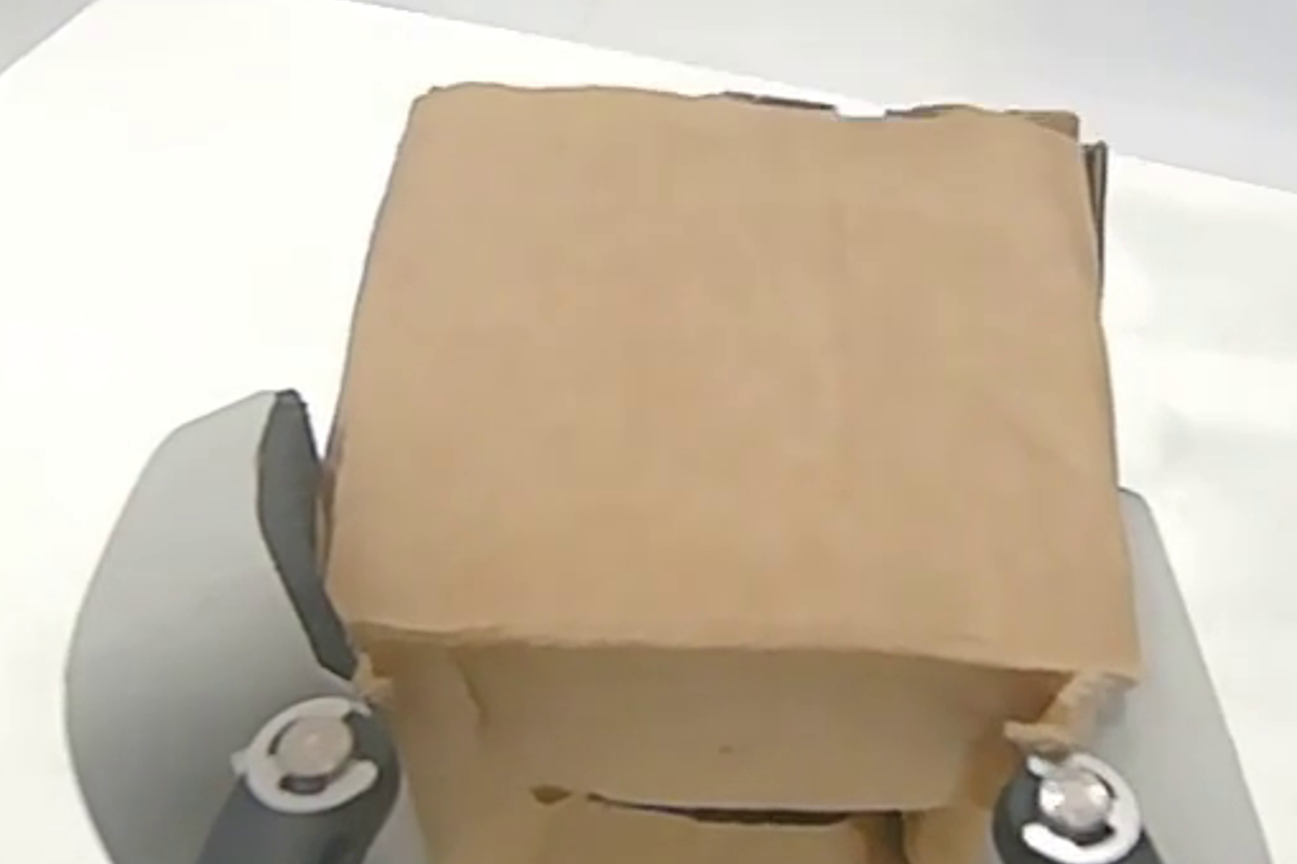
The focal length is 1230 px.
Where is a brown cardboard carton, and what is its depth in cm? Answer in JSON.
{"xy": [730, 465], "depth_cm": 10.2}
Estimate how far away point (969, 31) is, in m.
2.22
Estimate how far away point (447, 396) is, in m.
0.10
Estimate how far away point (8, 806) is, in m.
0.26
